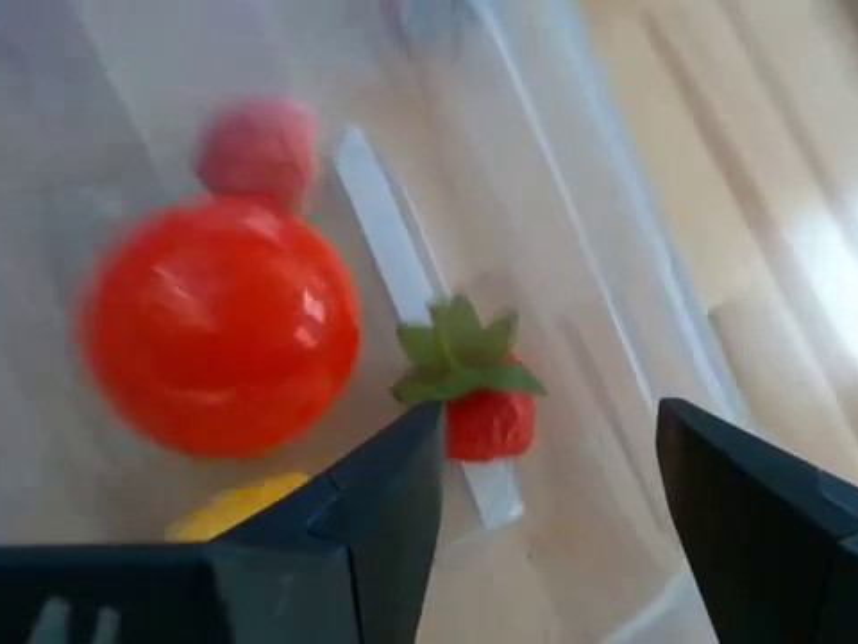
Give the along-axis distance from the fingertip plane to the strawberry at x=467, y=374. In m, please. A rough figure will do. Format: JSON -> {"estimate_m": 0.04}
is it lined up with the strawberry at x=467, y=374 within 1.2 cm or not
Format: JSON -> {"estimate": false}
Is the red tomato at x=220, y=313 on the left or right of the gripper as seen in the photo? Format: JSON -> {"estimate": "left"}
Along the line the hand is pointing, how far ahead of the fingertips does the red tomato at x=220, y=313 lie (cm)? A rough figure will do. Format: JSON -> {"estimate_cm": 1}
